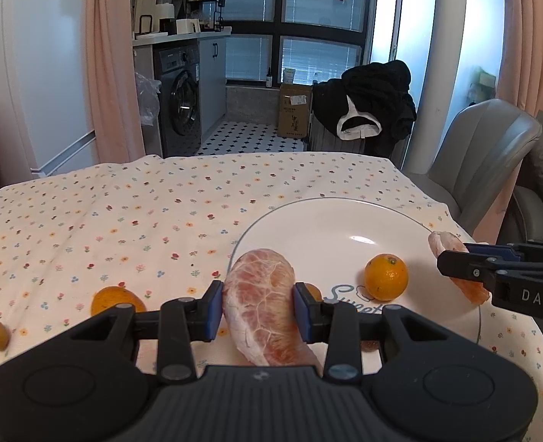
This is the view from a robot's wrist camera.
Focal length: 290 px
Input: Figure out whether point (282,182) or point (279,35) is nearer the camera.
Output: Point (282,182).
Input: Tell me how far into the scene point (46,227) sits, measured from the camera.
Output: 0.267 m.
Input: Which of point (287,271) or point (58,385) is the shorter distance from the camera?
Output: Point (58,385).
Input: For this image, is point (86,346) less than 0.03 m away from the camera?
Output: No.
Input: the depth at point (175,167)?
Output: 0.390 m.
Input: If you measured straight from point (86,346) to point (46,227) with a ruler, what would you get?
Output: 0.306 m.
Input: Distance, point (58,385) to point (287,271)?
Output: 0.132 m.
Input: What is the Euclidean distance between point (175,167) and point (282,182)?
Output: 0.155 m.
